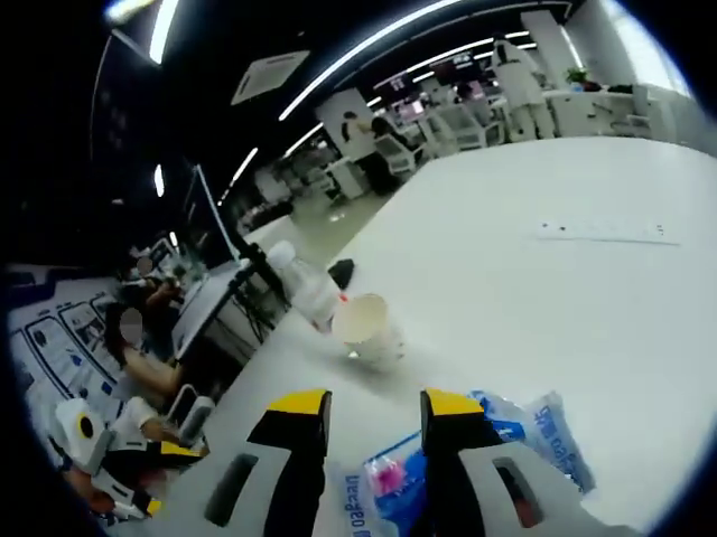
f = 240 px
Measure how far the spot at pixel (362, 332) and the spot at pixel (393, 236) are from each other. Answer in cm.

34.6 cm

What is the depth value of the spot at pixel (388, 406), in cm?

23.4 cm

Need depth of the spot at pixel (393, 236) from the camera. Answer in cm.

53.2 cm

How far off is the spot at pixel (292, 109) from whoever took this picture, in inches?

145.2 in

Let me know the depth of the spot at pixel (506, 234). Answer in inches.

13.4 in

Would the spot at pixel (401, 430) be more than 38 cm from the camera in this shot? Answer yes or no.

no

